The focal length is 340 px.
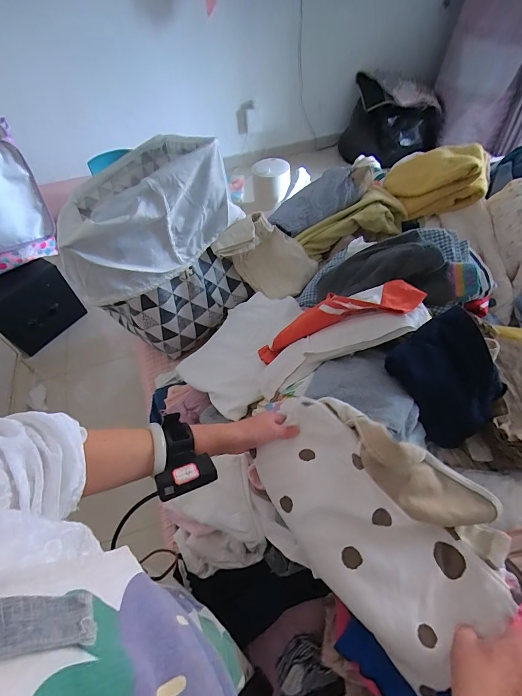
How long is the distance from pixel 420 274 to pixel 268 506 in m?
0.518

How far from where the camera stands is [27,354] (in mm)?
1635

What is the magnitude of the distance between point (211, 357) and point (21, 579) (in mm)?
658

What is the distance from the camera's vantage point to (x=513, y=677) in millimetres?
318

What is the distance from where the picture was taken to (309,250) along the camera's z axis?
0.972m

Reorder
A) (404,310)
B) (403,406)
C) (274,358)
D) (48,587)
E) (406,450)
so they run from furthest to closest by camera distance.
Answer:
(274,358) → (404,310) → (403,406) → (406,450) → (48,587)

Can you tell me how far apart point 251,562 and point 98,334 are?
4.954ft

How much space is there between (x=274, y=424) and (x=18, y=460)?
0.321 meters

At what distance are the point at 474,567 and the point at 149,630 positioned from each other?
41.5 centimetres

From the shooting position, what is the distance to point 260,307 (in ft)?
2.738

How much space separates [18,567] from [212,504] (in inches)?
16.35

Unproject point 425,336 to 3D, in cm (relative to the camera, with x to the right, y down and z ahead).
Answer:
(27.2, -2.0, 56.9)

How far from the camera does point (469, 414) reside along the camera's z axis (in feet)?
1.970

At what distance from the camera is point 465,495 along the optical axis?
470mm

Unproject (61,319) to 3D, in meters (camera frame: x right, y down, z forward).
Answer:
(-0.972, -0.141, 1.683)

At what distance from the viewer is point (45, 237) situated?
150.7 cm

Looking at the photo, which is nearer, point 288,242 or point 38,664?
point 38,664

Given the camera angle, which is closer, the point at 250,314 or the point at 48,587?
the point at 48,587

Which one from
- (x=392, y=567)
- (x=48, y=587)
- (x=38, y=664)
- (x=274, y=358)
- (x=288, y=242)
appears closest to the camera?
(x=38, y=664)

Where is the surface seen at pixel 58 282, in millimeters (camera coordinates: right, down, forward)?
(-966, -314, 1639)

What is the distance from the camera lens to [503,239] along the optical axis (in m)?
0.863

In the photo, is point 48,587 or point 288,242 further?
point 288,242

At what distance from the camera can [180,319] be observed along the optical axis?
0.912 metres
